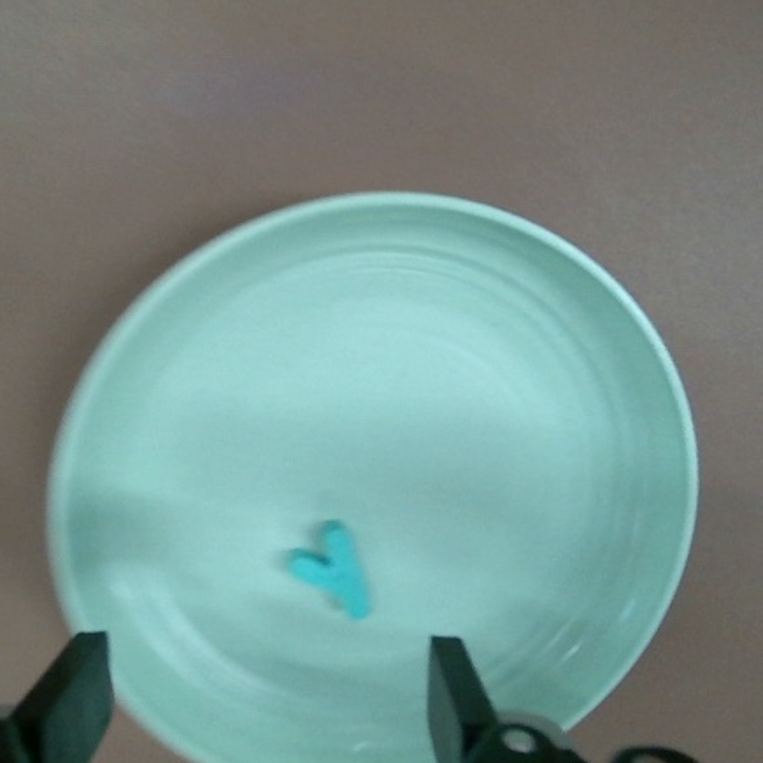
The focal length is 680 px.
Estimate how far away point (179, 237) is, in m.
0.207
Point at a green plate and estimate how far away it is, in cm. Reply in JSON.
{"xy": [455, 379], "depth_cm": 21.9}
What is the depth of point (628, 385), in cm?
21.3
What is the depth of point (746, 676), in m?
0.264
